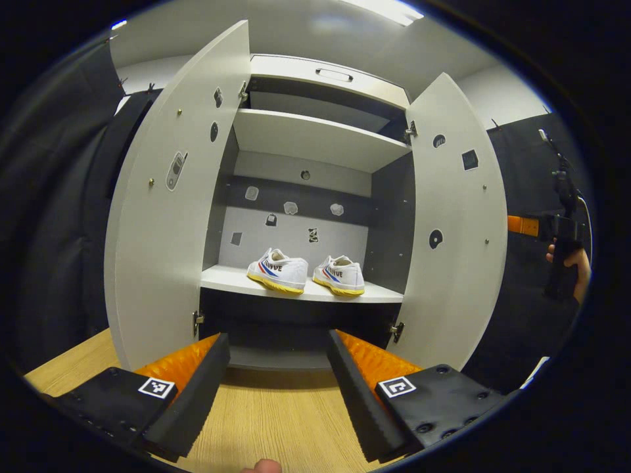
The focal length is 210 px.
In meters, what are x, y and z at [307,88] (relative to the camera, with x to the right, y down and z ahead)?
(0.002, -0.500, 0.481)

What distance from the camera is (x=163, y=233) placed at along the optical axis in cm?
18.7

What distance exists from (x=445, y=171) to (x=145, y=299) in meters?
0.574

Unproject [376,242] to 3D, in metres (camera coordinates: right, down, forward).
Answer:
(0.204, 0.023, 0.683)

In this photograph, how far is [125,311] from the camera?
11.3 centimetres

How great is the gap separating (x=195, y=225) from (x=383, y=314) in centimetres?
53.5

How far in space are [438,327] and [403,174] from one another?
0.469 meters

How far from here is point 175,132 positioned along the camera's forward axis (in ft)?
0.533

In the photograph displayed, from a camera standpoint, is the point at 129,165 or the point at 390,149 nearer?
the point at 129,165

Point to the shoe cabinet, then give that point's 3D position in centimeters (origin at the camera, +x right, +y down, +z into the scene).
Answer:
(318, 138), at (1.9, -31.8, 54.4)

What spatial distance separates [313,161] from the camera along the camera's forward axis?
708mm

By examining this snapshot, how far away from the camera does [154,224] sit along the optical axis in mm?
165

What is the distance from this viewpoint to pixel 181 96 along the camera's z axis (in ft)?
0.468

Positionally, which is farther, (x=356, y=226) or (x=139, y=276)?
(x=356, y=226)

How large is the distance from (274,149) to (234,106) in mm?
266

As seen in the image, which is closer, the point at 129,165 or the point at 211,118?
the point at 129,165

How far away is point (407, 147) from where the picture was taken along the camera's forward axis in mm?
517

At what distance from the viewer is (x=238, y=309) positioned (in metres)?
0.660
